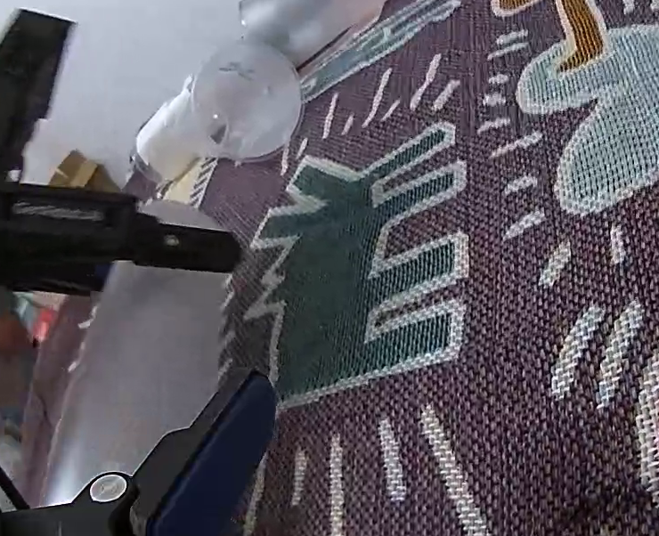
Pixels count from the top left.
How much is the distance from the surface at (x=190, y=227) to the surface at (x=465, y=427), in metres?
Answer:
0.157 metres
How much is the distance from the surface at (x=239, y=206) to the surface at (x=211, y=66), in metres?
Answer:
0.103 metres
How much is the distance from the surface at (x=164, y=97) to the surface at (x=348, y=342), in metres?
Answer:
2.290 metres
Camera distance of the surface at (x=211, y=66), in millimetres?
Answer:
368 millimetres
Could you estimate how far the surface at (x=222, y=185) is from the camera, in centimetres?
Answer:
45.7 centimetres
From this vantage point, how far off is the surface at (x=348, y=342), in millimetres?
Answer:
234 millimetres
